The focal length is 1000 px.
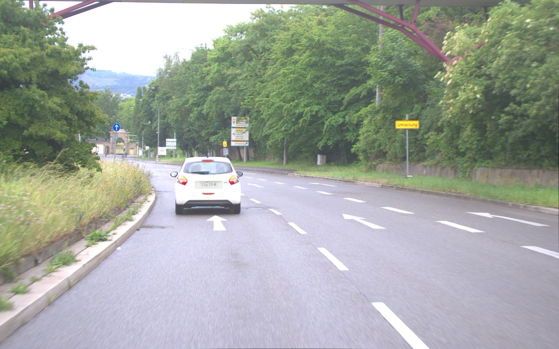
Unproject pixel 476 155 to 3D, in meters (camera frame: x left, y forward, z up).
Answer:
(-7.68, 38.54, 0.59)

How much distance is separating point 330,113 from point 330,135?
2.13 meters

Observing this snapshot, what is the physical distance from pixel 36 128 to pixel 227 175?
5.02m

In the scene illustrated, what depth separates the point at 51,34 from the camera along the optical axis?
74.8 ft

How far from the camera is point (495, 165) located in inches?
1439

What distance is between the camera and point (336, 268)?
529 inches

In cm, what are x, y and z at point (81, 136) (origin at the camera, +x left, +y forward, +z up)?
(457, 2321, 80)

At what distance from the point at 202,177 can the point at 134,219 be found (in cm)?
392

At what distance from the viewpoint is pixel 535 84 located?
29200 mm

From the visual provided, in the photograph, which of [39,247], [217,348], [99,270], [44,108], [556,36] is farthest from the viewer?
[556,36]

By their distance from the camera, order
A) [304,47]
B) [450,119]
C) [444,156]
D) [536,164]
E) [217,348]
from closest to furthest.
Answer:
[217,348]
[536,164]
[450,119]
[444,156]
[304,47]

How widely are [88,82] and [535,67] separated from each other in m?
13.5

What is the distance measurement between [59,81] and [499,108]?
1628cm

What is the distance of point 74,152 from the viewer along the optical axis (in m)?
23.0

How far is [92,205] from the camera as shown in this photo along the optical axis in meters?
17.6

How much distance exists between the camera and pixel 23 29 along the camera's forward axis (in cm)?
2253

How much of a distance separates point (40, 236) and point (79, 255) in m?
0.75

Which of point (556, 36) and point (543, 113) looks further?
point (556, 36)

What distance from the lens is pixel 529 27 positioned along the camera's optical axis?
29.8 m

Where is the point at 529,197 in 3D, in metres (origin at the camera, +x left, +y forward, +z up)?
(-6.93, 27.41, -0.73)

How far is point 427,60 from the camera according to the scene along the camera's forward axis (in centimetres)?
5237

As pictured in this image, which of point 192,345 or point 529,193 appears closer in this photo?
point 192,345

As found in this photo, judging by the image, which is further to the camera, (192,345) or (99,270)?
(99,270)
